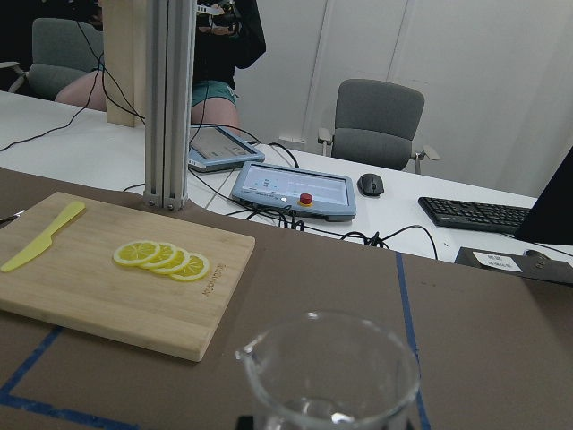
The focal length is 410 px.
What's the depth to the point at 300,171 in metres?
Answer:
1.13
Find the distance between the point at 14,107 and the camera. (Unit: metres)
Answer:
1.31
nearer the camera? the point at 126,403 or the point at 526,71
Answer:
point at 126,403
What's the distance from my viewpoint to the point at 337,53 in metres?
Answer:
2.36
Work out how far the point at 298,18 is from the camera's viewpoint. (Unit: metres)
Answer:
2.30
